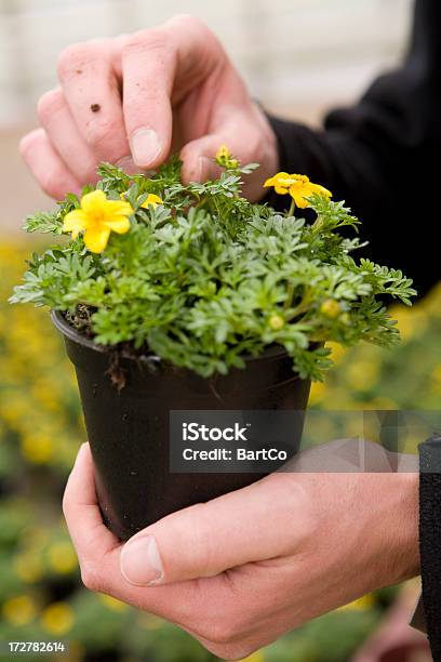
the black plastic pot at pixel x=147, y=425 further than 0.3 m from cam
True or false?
true
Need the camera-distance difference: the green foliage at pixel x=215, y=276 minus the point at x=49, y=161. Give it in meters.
-0.202 m
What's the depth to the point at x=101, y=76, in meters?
0.662 m
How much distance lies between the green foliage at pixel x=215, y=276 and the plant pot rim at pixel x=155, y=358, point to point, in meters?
0.042 m
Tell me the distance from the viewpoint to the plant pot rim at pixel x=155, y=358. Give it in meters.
0.515 m
